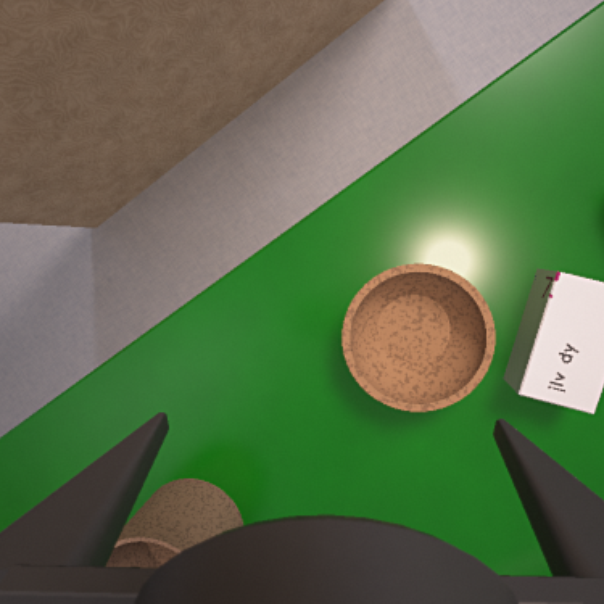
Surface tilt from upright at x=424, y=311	90°
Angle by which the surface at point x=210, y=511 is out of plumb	0°
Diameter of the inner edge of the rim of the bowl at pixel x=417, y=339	7.3 centimeters
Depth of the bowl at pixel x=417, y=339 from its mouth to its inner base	2.4 centimeters
